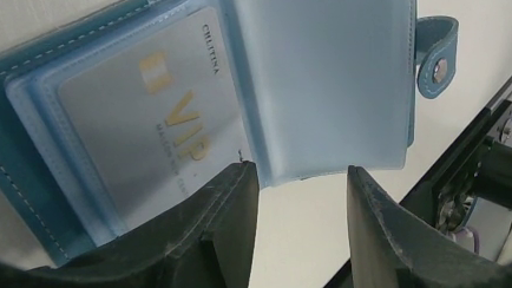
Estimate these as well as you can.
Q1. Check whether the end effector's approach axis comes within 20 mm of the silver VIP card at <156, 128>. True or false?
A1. false

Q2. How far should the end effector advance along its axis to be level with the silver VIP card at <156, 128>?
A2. 6 mm

